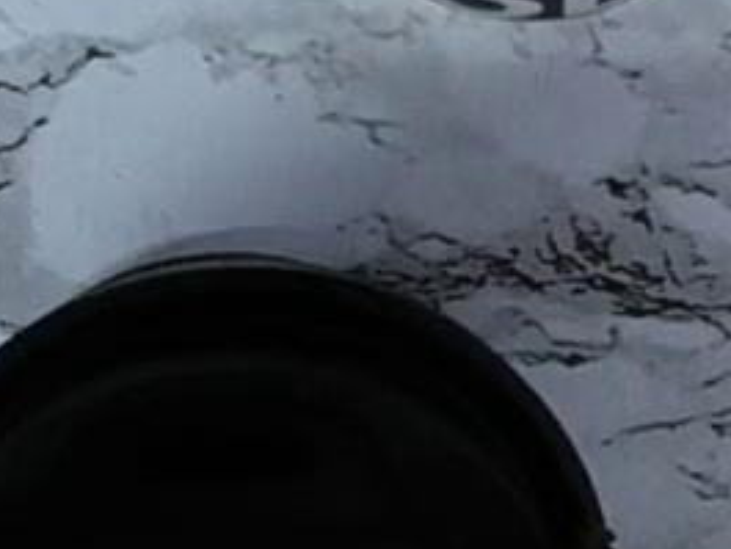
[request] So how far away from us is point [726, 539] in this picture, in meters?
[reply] Point [726, 539] sits about 0.138 m away.
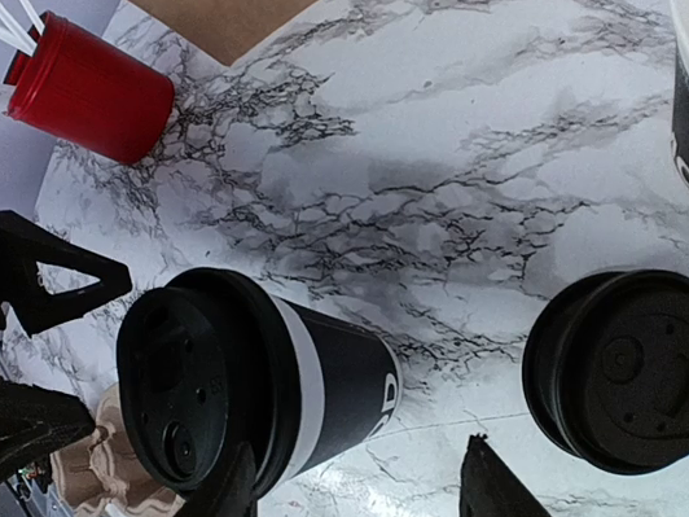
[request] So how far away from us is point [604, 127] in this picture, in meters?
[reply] Point [604, 127] sits about 0.201 m away.
